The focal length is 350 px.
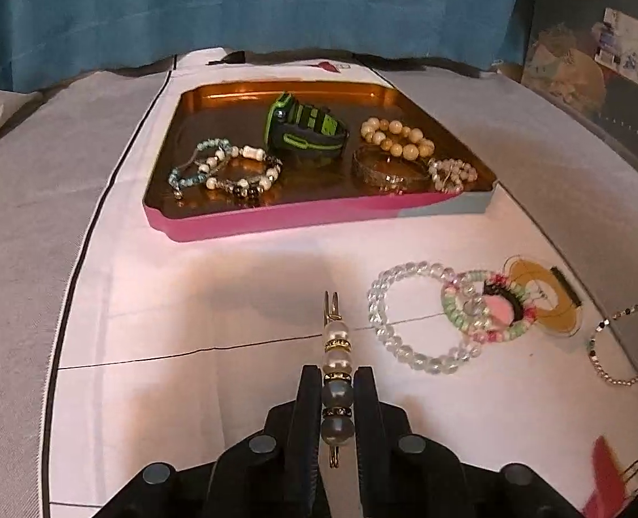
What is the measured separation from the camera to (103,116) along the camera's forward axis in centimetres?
35.1

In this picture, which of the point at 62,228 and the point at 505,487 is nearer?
the point at 505,487

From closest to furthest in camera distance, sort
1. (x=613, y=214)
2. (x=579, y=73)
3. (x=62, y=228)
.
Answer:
1. (x=62, y=228)
2. (x=613, y=214)
3. (x=579, y=73)

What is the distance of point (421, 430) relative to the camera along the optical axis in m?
0.124

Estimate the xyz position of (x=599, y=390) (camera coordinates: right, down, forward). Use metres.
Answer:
(0.151, 0.068, 0.132)

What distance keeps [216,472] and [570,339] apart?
0.623ft

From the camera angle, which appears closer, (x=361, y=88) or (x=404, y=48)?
(x=361, y=88)

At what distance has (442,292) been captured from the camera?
17.6 centimetres

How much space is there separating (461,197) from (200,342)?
7.13 inches

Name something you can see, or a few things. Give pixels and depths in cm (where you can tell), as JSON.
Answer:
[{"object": "small pearl bracelet", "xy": [451, 175]}, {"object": "pearl hairpin", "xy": [336, 350], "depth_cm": 13.1}, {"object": "gold bangle", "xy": [389, 172]}, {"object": "pink-green bead bracelet", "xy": [488, 305]}, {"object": "yellow cord coil", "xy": [548, 299]}, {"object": "white counter", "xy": [205, 299], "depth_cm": 16.5}]

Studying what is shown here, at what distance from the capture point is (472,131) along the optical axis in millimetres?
349

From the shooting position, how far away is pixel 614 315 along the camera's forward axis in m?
0.171

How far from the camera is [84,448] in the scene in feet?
0.348

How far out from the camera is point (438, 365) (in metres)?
0.145

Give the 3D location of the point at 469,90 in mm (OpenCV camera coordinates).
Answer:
(239, -280, 484)

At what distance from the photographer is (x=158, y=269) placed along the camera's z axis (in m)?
0.178

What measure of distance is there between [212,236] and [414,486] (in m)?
0.168

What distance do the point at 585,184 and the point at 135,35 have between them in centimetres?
64.6
